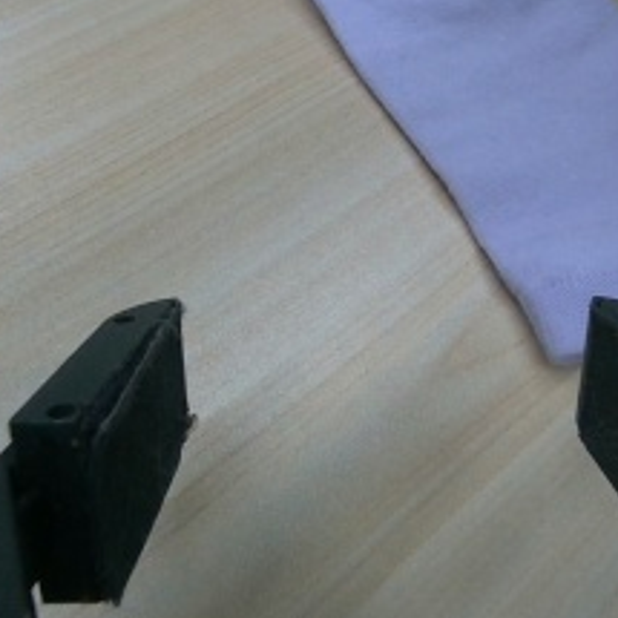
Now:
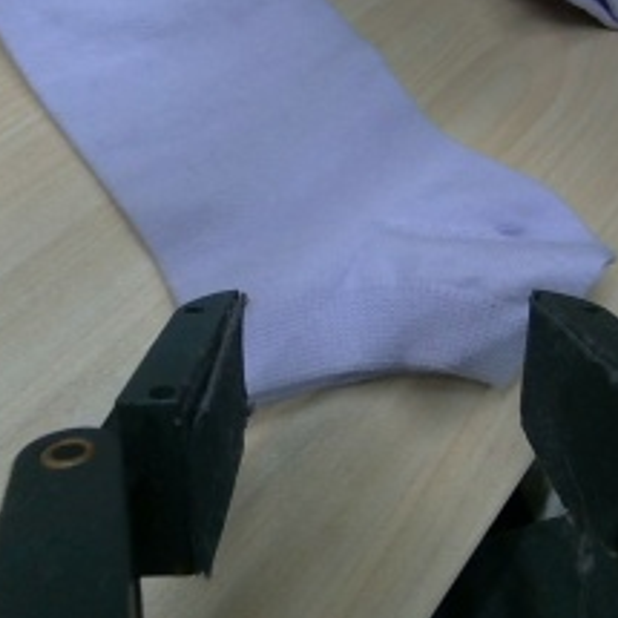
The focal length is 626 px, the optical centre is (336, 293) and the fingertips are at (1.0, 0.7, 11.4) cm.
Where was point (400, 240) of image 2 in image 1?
out of view
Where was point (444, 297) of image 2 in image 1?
out of view
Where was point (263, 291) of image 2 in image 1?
[578, 260]
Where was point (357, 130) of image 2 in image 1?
out of view
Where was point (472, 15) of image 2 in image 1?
out of view
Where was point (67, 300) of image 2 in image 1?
[389, 247]
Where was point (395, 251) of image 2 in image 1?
out of view
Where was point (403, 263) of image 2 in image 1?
out of view
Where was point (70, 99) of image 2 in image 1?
[382, 69]
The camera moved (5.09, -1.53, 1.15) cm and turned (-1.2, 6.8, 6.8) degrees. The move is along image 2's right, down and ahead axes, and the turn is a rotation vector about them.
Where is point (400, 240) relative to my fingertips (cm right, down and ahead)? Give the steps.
In image 1: out of view, so can't triangulate
Depth ≈ 13.9 cm
Right of the camera = (x - centre x) × depth / focal length = (400 - 336) × 13.9 / 626 = 1.4 cm
Down from the camera = (y - centre y) × depth / focal length = (240 - 293) × 13.9 / 626 = -1.2 cm
Offset = (right, down, depth) - fingertips = (1.4, -1.2, 13.9) - (1.0, 0.7, 11.4) = (0.4, -1.9, 2.5) cm
Between the fingers? no
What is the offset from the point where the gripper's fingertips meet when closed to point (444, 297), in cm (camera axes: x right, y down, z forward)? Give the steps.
In image 1: out of view, so can't triangulate
Depth ≈ 12.7 cm
Right of the camera = (x - centre x) × depth / focal length = (444 - 336) × 12.7 / 626 = 2.2 cm
Down from the camera = (y - centre y) × depth / focal length = (297 - 293) × 12.7 / 626 = 0.1 cm
Offset = (right, down, depth) - fingertips = (2.2, 0.1, 12.7) - (1.0, 0.7, 11.4) = (1.2, -0.6, 1.3) cm
Between the fingers? maybe
